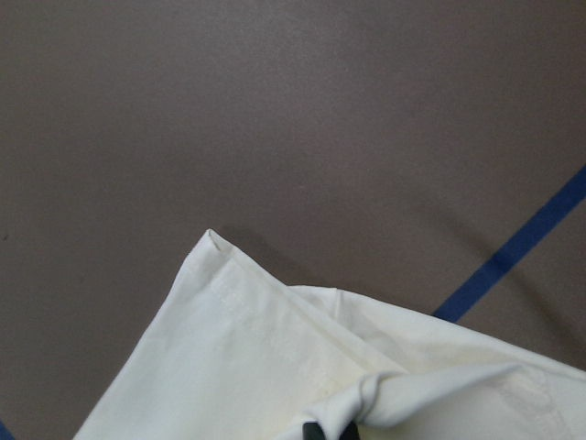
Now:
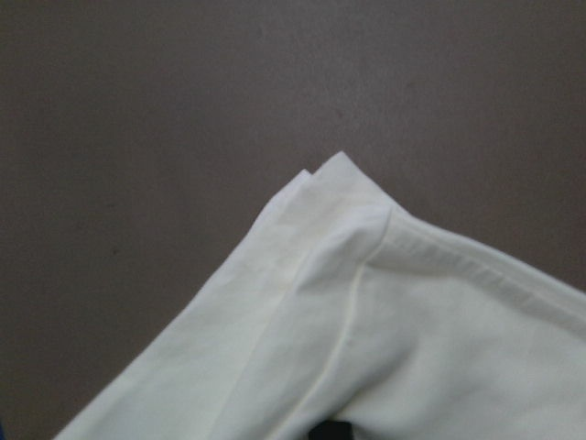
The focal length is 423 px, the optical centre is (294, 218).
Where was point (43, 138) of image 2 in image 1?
out of view
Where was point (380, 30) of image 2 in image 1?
out of view
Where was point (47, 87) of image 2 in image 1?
out of view
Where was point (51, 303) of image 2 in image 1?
out of view
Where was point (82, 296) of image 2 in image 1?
out of view
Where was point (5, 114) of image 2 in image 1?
out of view
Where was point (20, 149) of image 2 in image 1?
out of view
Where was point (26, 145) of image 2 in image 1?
out of view
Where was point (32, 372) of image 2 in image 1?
out of view
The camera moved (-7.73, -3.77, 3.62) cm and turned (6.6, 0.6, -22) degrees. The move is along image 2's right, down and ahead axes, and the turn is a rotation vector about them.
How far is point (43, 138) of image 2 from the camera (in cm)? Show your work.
Match in image 1: out of view, so can't triangulate
Estimated depth ≈ 20.4 cm
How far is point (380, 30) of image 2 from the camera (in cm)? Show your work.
Match in image 1: out of view, so can't triangulate
Estimated depth ≈ 20.3 cm
